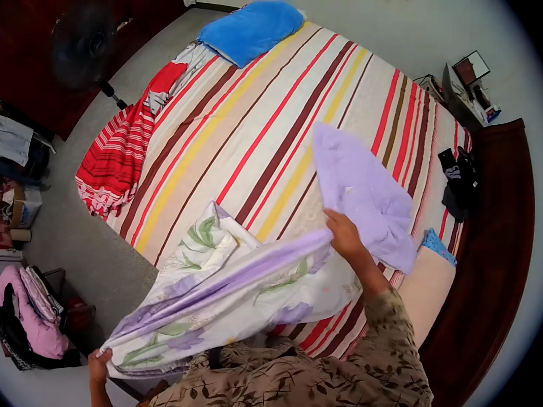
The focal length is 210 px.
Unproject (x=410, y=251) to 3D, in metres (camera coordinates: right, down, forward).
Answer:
(0.601, 0.212, 0.738)

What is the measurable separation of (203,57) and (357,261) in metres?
1.186

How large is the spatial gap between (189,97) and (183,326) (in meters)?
0.947

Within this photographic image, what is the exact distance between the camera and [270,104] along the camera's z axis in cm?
88.9

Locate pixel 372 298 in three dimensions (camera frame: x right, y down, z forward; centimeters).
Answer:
(23.3, 21.5, 39.9)

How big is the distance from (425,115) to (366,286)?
3.945 feet

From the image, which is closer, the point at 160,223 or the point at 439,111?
the point at 160,223

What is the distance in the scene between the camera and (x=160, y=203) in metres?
0.792

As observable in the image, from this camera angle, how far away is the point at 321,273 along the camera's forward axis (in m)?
0.793

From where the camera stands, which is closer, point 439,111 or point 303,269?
point 303,269

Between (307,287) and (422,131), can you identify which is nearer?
(307,287)

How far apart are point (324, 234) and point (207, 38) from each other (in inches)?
44.33

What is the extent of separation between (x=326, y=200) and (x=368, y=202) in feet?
1.063

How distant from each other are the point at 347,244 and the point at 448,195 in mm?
962

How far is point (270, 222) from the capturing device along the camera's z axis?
0.823 m

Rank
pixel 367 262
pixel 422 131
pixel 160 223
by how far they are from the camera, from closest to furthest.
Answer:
1. pixel 367 262
2. pixel 160 223
3. pixel 422 131

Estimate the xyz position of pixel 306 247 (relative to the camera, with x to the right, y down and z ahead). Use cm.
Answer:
(8.7, 10.9, 51.0)

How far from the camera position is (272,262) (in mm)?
510

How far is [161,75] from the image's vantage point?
2.645 ft

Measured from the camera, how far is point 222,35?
0.813 meters

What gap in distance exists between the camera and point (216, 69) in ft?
2.938

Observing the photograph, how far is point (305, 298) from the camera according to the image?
722 mm

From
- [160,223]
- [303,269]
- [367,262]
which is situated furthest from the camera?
[160,223]
